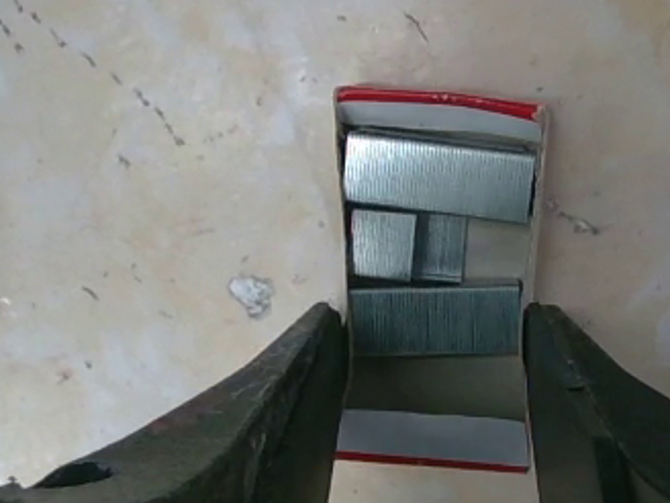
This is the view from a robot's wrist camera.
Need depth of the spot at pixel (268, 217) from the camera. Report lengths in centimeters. 15.9 centimeters
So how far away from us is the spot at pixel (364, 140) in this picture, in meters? 0.138 meters
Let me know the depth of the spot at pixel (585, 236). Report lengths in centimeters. 14.5 centimeters
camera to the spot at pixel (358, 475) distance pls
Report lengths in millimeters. 169 millimeters
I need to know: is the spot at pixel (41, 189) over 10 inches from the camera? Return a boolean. false
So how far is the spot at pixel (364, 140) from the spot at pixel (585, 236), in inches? 1.8 inches
